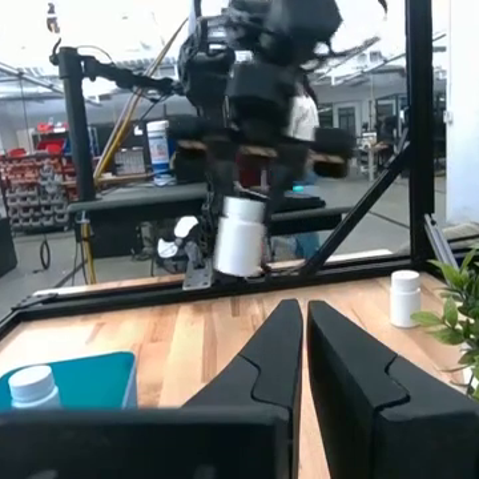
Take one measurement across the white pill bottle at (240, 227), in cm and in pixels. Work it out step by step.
Actual size ≈ 7.2 cm
Opposite edges: (235, 276), (244, 198)
Size in the image = sqrt((244 - 235)^2 + (276 - 198)^2) = 79 px
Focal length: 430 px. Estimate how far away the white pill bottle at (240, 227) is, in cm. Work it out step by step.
Depth = focal length * actual size / size in the image = 430 * 7.2 / 79 = 39.2 cm
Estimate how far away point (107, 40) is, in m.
3.81
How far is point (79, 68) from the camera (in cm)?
93.4
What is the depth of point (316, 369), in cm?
8.9
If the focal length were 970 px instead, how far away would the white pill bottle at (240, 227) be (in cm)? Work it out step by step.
Depth = focal length * actual size / size in the image = 970 * 7.2 / 79 = 88.4 cm
